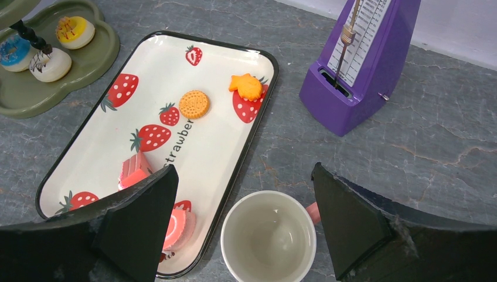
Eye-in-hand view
Operator: Would shifting the gripper to the left, as the camera sees it, shrink its sideways misalignment with the round cookie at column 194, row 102?
Robot: yes
Operator: If a person looks straight into the lens, is the round cookie on their left side relative to the purple metronome?
Robot: no
Operator: For someone behind the camera facing the same way, is the purple metronome on their right-hand side?
Robot: yes
Operator: For a loop over y counting down from height-1 in top-left-origin pixel coordinates, which is reached first, the purple metronome or the round cookie?
Robot: the round cookie
